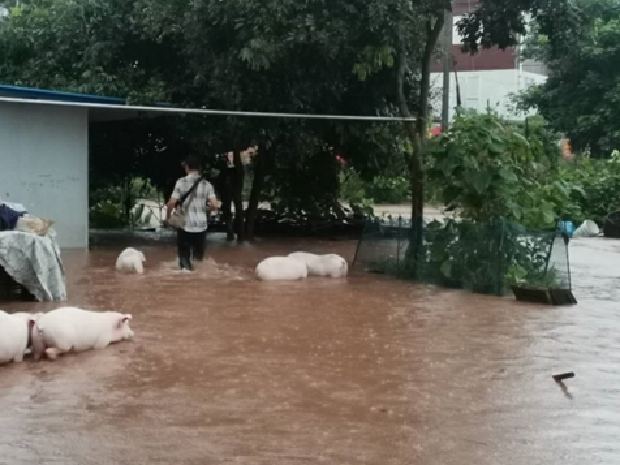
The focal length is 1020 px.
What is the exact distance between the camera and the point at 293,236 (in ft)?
77.1

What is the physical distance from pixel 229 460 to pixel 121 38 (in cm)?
1575

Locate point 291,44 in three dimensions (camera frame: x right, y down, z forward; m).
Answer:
(-0.29, -2.88, 15.70)

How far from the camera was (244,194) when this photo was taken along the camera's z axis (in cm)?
2837

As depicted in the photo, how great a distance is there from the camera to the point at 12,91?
16310 mm

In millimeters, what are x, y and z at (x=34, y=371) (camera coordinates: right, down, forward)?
(-2098, 1062, 7781)

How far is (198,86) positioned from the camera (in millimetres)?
19383

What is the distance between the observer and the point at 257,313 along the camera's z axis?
36.6 ft

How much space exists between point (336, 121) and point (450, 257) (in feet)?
20.6

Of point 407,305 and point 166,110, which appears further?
point 166,110

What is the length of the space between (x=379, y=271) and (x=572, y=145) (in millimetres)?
23539

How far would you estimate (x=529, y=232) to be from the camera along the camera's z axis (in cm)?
1310

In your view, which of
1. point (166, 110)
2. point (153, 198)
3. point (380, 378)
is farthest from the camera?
point (153, 198)

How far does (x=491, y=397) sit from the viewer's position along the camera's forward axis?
7294 millimetres

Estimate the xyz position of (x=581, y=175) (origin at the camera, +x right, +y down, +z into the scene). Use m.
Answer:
(7.29, -1.54, 27.47)

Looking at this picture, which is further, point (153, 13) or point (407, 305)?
point (153, 13)

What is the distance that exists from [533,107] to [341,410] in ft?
108

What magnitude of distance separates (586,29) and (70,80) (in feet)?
33.5

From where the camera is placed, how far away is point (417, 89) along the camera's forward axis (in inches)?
810

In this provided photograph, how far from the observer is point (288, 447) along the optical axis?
5875 millimetres

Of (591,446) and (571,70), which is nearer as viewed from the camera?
(591,446)

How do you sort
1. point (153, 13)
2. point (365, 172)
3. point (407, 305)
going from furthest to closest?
1. point (365, 172)
2. point (153, 13)
3. point (407, 305)

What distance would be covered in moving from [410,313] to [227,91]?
292 inches
